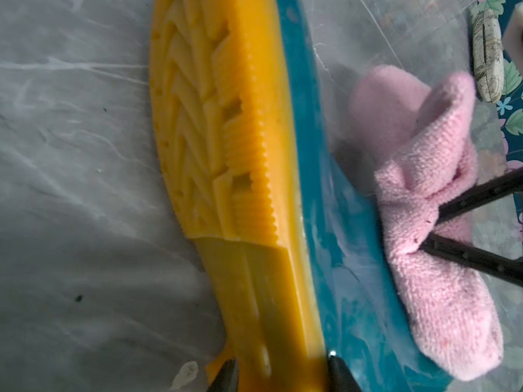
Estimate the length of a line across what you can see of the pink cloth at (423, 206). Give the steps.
Physical size ≈ 17.4 cm
Opposite edges: (409, 74), (442, 367)
Size in pixels = √((442 - 409)² + (367 - 74)²) = 295 px
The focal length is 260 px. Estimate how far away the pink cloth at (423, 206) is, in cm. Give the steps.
Distance = focal length · physical size / size in pixels = 260 · 17.4 / 295 = 15.3 cm
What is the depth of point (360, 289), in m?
0.124
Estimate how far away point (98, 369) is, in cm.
10.0
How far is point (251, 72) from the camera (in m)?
0.068
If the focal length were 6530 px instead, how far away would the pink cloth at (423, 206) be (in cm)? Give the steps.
Distance = focal length · physical size / size in pixels = 6530 · 17.4 / 295 = 385.2 cm
